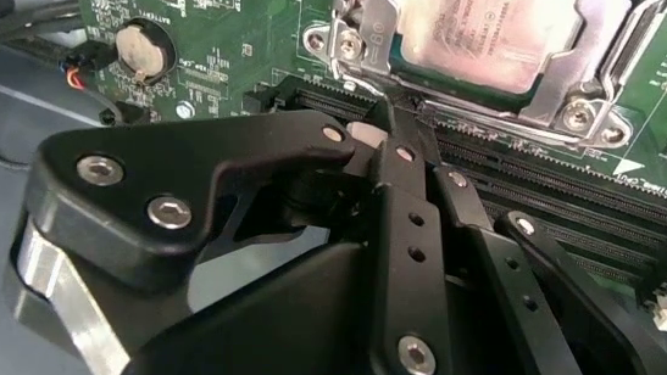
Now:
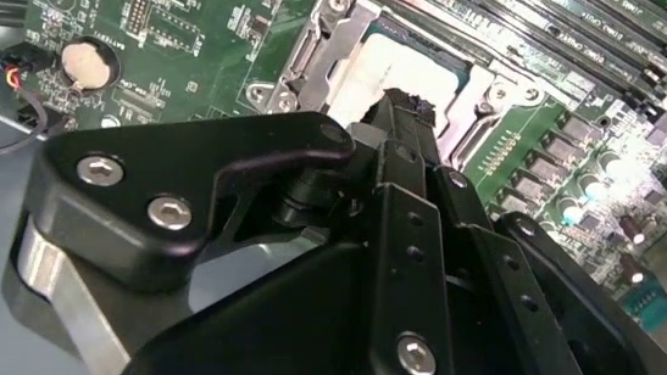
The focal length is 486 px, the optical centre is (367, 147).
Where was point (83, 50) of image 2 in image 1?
[131, 34]
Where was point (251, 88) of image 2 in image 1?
[308, 35]
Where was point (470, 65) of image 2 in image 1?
out of view
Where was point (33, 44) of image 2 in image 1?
[96, 40]
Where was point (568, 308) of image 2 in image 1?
on the gripper
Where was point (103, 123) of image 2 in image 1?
[178, 111]
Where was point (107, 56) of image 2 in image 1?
[155, 35]
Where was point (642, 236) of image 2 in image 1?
out of view
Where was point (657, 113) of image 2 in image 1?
out of view
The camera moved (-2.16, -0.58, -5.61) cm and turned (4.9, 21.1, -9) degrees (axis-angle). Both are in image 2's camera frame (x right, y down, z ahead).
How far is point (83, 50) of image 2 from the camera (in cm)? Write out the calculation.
Same point in image 1: (131, 34)
Lens distortion: small
Corrected for the turn = (131, 34) rotated by (-4.9, -21.1, 9) degrees = (-116, -11)
Parallax in x = -116 - 83 = -199 px
Pixels from centre = -116 - 367 = -483 px
Depth = (focal length * move right - pixels from centre * move ahead) / parallax = (486 * (-2.16) - (-483) * (-5.61)) / (-199) = (-1049.76 - 2709.63) / (-199) = -3759.39 / (-199) = 18.9 cm
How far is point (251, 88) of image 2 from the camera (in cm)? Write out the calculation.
Same point in image 1: (308, 35)
Lens distortion: small
Corrected for the turn = (308, 35) rotated by (-4.9, -21.1, 9) degrees = (130, 44)
Parallax in x = 130 - 251 = -121 px
Pixels from centre = 130 - 367 = -237 px
Depth = (focal length * move right - pixels from centre * move ahead) / parallax = (486 * (-2.16) - (-237) * (-5.61)) / (-121) = (-1049.76 - 1329.57) / (-121) = -2379.33 / (-121) = 19.7 cm
